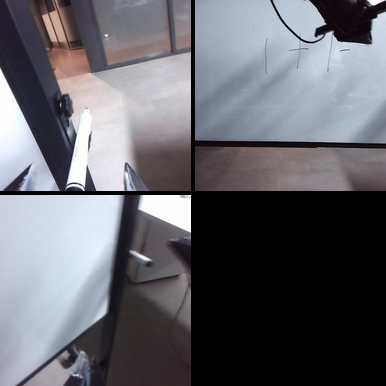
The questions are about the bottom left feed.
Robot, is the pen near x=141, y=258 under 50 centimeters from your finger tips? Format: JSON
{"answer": true}
